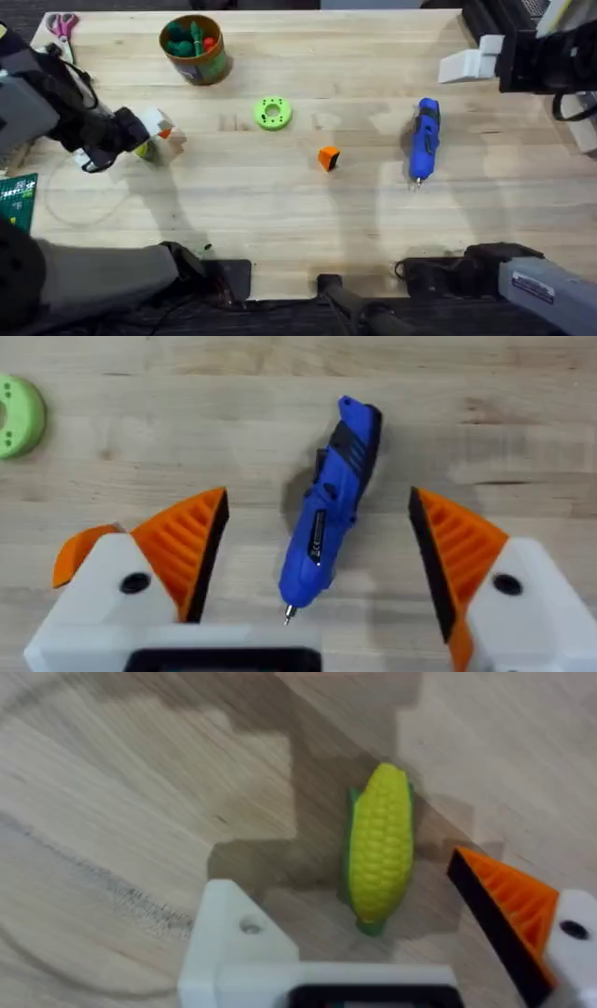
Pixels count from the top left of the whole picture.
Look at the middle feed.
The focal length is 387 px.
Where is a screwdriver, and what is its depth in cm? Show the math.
Position in the image: (328, 508)
Edges: (303, 504), (354, 522)
Apparent span = sqrt((354 - 303)**2 + (522 - 504)**2) = 54 px
Actual span ~ 5.2 cm
Distance = focal length * actual span / apparent span = 387 * 5.2 / 54 = 37.3 cm
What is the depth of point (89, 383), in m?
0.40
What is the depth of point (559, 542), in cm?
38.5
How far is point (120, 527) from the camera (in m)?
0.41
